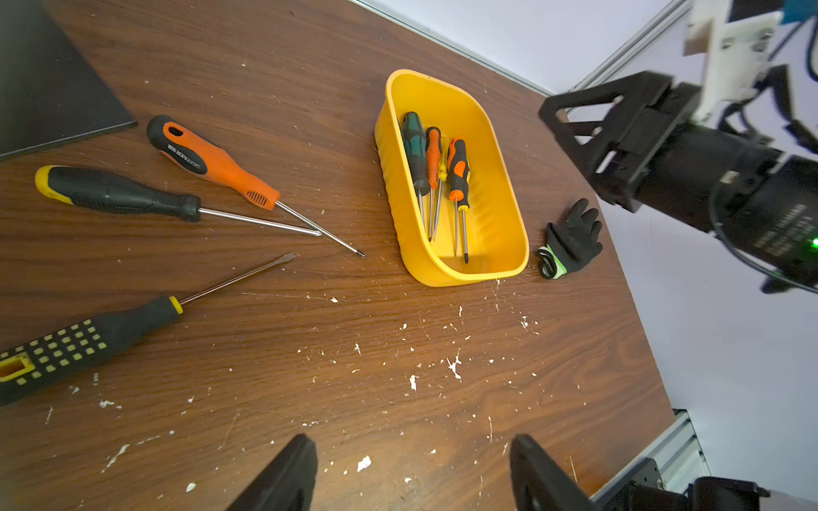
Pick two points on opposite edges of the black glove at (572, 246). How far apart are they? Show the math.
True span ≈ 9.4 cm
Endpoints: (555, 223), (586, 264)
Span in pixels = √((586 − 555)² + (264 − 223)²) = 51 px
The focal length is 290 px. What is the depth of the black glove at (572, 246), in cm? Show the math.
Depth = focal length × true span ÷ span in pixels = 290 × 9.4 ÷ 51 = 53.5 cm
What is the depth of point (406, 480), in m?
0.270
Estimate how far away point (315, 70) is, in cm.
35.5
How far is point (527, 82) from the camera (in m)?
0.661
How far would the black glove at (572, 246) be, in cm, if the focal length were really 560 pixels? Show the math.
Depth = focal length × true span ÷ span in pixels = 560 × 9.4 ÷ 51 = 103.2 cm
